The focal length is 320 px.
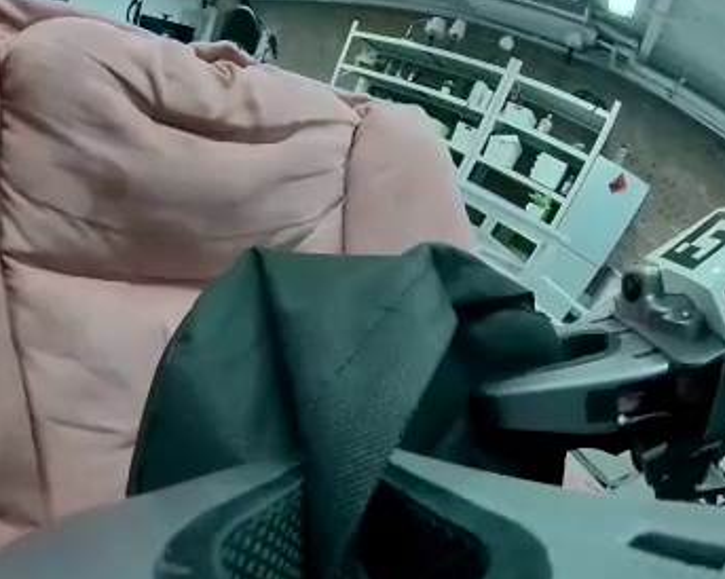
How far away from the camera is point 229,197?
0.880 ft

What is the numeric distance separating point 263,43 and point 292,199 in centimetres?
216.4

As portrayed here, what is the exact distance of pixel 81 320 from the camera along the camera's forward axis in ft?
0.643

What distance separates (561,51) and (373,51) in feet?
7.011

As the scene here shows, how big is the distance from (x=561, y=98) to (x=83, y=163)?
3476 millimetres

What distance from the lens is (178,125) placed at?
22.2 cm

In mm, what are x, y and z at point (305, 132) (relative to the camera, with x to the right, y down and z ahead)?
(-59, -169, 317)

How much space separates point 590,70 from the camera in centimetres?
252.6

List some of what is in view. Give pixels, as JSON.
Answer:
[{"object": "backpack", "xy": [294, 349]}]

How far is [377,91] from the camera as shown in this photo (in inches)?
136.22

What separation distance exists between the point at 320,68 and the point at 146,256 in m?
4.538

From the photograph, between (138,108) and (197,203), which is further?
(197,203)

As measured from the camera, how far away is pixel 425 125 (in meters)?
0.445

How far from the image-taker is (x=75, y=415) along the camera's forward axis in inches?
7.13

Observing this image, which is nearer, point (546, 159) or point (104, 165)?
point (104, 165)

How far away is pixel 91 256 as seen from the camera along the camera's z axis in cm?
20.3

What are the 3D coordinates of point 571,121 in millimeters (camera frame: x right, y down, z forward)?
(2045, -1622, 2615)

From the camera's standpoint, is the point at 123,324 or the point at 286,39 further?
the point at 286,39
